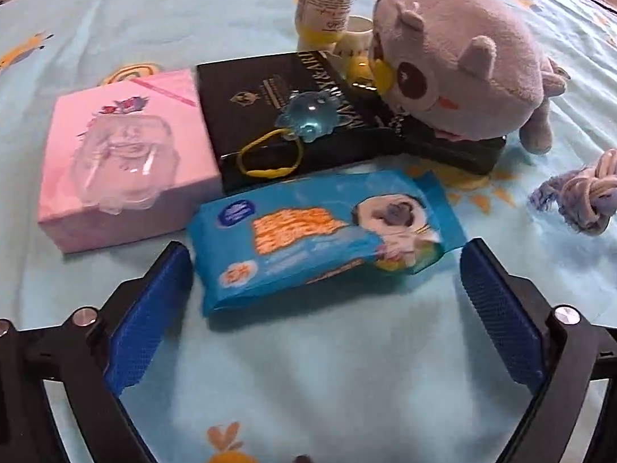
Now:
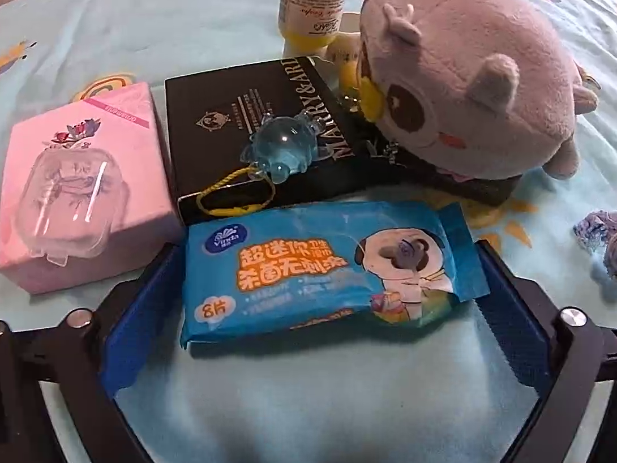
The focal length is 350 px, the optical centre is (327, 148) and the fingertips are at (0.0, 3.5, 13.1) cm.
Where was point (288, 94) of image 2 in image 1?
[306, 80]
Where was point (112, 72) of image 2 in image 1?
[138, 61]
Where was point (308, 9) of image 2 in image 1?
[323, 9]
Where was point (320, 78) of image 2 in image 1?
[332, 68]
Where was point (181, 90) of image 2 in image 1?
[211, 74]
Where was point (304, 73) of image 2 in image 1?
[319, 63]
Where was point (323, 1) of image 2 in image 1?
[336, 3]
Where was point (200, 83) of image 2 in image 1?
[228, 69]
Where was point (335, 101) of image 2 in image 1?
[347, 85]
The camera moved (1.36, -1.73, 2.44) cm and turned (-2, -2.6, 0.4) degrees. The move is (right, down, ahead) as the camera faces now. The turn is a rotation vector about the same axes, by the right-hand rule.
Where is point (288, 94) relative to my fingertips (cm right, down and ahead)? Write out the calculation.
Same point in image 1: (306, 80)
Lens distortion: small
Corrected for the turn = (306, 80) rotated by (2, 2.6, -0.4) degrees = (321, 67)
Parallax in x = 321 - 288 = 33 px
Pixels from centre = 321 - 327 = -6 px
Depth = (focal length * move right - pixels from centre * move ahead) / parallax = (350 * 1.36 - (-6) * 2.44) / 33 = (476 - (-14.64)) / 33 = 490.64 / 33 = 14.9 cm
Right of the camera = (x - centre x) * depth / focal length = (288 - 327) * 14.9 / 350 = -1.7 cm
Down from the camera = (y - centre y) * depth / focal length = (94 - 148) * 14.9 / 350 = -2.3 cm
From the fingertips = (right, down, depth) - fingertips = (-1.7, -2.3, 14.9) - (0.0, 3.5, 13.1) = (-1.7, -5.8, 1.8) cm
Would closing now pinch that exact spot? no
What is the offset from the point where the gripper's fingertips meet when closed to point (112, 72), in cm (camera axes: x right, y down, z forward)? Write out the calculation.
Same point in image 1: (138, 61)
Lens distortion: too large to triangulate
Depth ≈ 18.1 cm
Right of the camera ≈ -13.2 cm
Down from the camera ≈ -4.7 cm
From the fingertips = (right, down, depth) - fingertips = (-13.2, -4.7, 18.1) - (0.0, 3.5, 13.1) = (-13.2, -8.2, 5.0) cm
Would closing now pinch that exact spot? no
